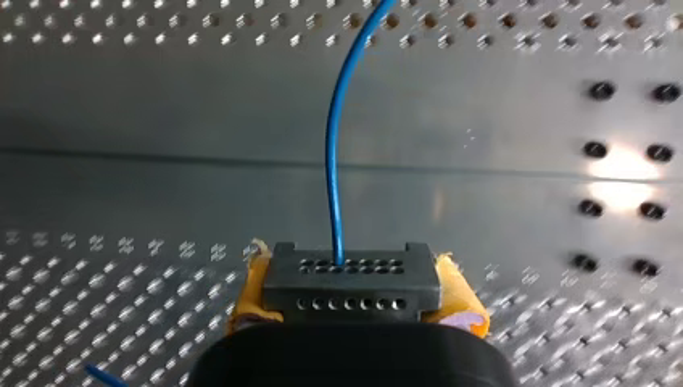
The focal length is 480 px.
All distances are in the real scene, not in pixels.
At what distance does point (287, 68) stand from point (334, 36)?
3.1cm

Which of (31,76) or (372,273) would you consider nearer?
(372,273)

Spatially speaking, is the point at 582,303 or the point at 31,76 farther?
the point at 31,76

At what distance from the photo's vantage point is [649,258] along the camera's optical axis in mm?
254

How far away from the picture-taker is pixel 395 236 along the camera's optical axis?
27.4 centimetres

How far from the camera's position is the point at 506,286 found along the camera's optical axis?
268 millimetres

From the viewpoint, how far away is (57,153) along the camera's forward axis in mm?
300

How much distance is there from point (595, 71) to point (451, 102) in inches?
2.82

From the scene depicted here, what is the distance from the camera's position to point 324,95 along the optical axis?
0.27 metres

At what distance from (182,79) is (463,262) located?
0.625 ft

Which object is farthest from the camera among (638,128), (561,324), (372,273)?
(561,324)

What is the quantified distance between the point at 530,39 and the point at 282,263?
19.9 centimetres

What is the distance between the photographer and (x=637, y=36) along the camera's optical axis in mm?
241

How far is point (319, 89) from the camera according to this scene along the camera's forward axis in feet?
0.88

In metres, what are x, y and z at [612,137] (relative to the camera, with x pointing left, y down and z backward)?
(-0.138, -0.035, -0.249)

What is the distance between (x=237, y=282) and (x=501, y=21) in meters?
0.21

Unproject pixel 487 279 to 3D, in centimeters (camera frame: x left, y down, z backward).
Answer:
(-8.0, 4.0, -26.9)

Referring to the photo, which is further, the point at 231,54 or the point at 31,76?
the point at 31,76

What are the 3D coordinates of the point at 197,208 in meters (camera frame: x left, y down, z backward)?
(0.088, 0.001, -0.290)

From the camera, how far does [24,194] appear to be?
1.009ft

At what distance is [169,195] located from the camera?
292 mm

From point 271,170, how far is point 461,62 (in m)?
0.12

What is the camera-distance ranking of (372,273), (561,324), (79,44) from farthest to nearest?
(79,44) > (561,324) > (372,273)
